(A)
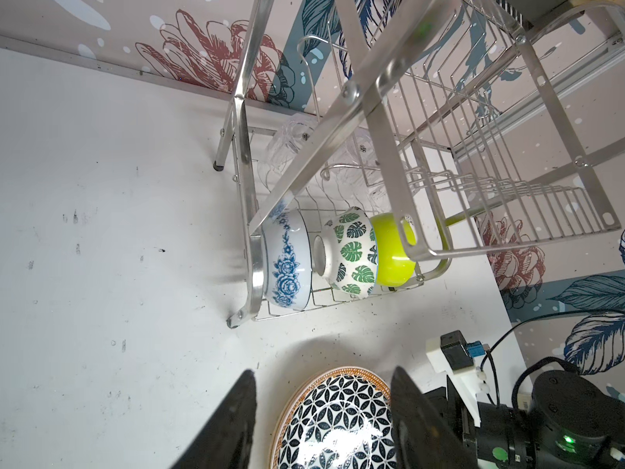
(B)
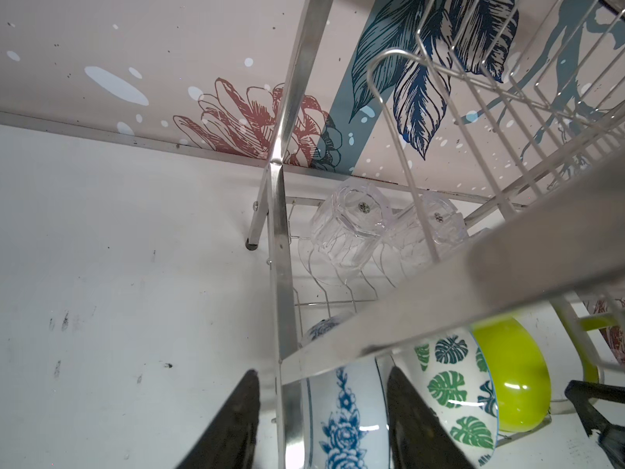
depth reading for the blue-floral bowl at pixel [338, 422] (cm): 16
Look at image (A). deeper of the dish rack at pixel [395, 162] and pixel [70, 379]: pixel [70, 379]
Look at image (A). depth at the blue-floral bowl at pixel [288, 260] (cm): 28
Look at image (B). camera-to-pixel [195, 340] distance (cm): 28
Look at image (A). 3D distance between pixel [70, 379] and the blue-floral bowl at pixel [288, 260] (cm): 25
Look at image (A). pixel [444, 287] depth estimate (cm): 60
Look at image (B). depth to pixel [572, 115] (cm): 44
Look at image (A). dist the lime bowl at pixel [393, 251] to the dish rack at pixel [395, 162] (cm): 27
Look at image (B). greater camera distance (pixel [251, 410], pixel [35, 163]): pixel [35, 163]
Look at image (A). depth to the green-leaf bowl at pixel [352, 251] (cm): 32
